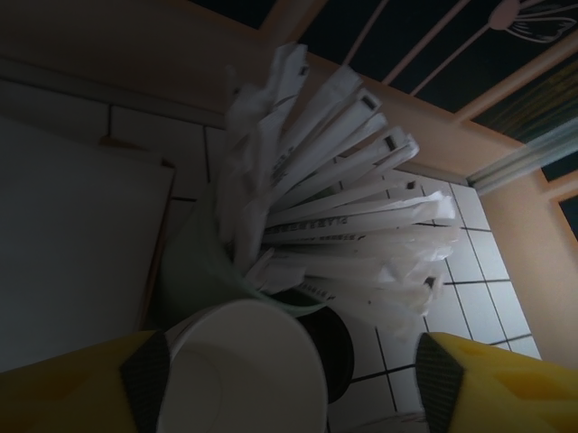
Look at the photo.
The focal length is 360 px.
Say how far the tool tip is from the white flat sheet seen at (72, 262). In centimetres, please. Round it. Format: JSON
{"answer_cm": 21}
